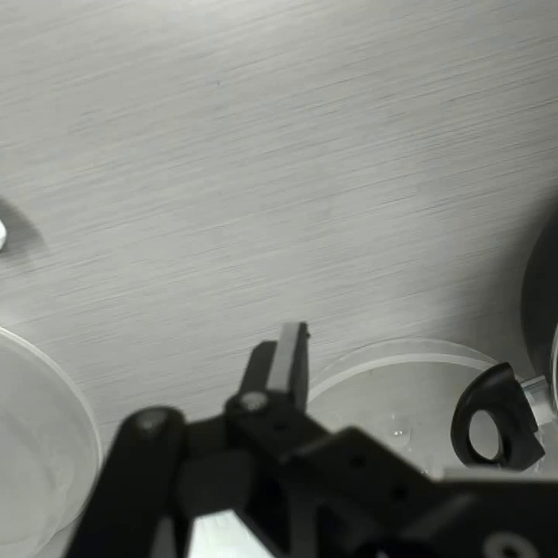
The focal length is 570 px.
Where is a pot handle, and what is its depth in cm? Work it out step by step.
Location: (493, 396)
Edge pixels: (452, 444), (530, 407)
Span in pixels = sqrt((530 - 452)**2 + (444 - 407)**2) = 86 px
Actual span ~ 5.7 cm
Depth = focal length * actual span / span in pixels = 570 * 5.7 / 86 = 37.8 cm
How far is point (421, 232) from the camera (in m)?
0.429
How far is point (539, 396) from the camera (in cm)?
37.3
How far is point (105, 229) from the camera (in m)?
0.432
